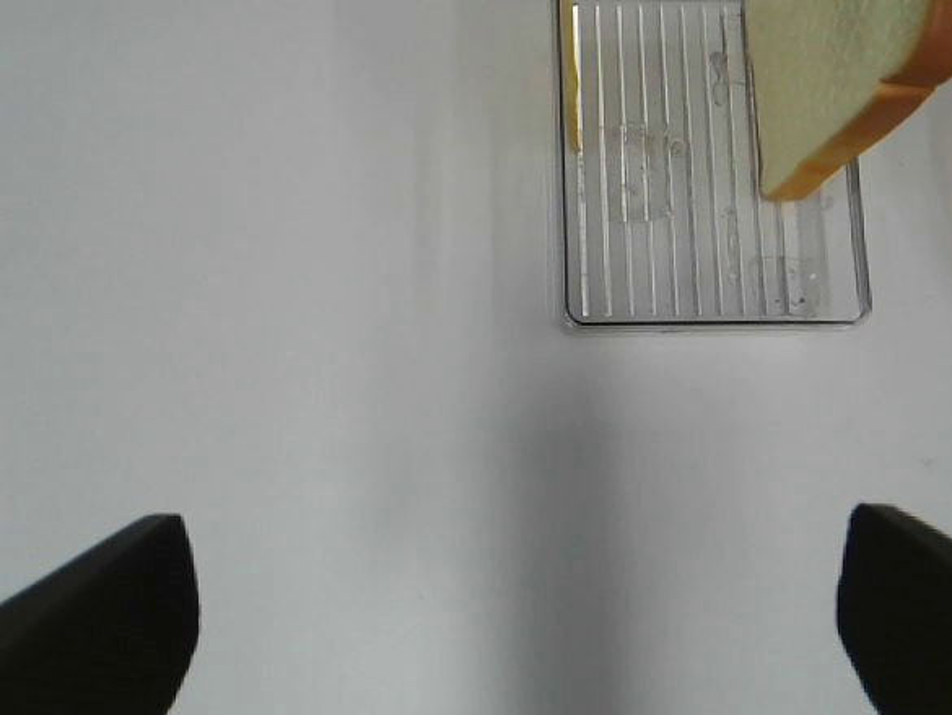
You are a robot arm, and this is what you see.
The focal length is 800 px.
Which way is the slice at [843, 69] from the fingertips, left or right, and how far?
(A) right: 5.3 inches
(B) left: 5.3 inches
A
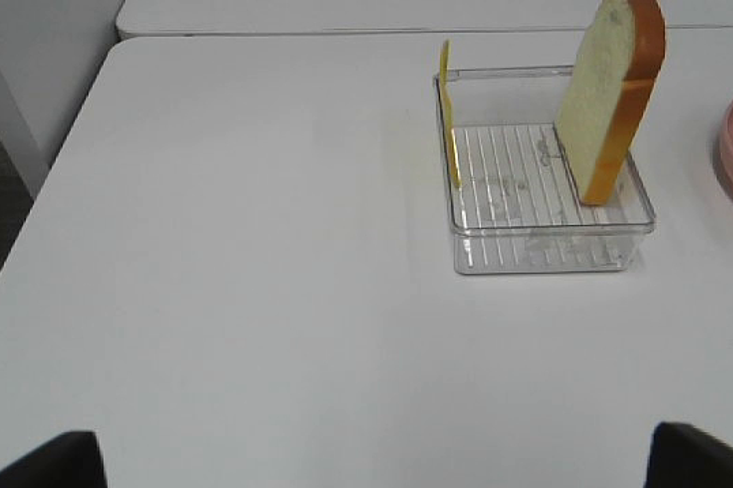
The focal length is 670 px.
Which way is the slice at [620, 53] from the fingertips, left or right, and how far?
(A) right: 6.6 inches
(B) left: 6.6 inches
A
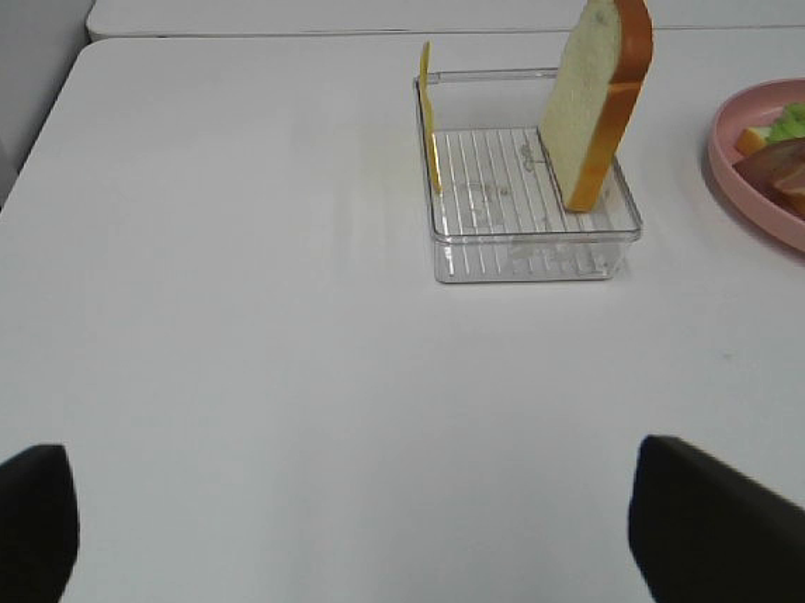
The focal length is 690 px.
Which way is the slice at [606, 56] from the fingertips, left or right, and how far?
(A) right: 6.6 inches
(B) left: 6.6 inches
A
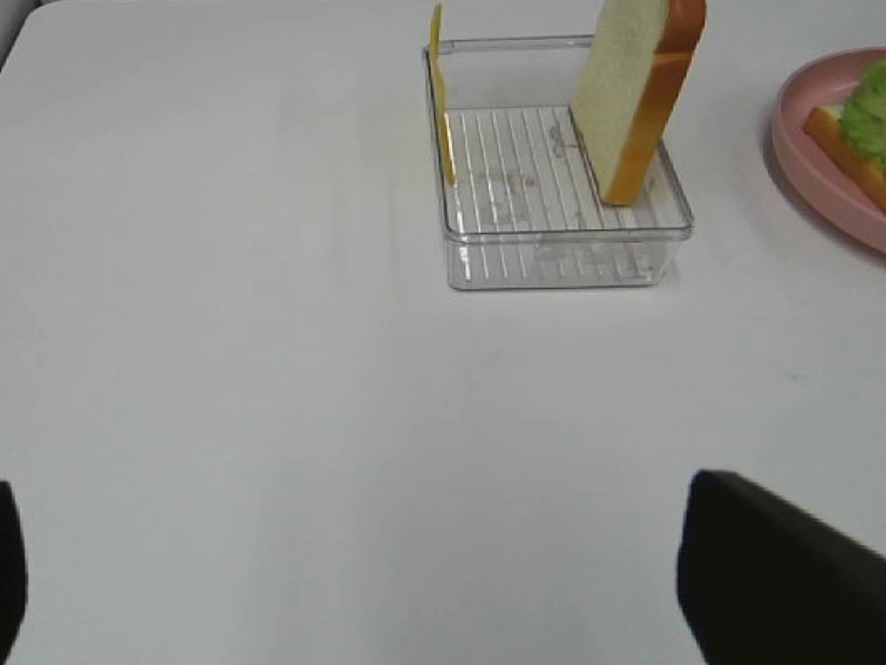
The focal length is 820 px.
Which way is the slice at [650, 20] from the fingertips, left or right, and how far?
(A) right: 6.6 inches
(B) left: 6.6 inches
A
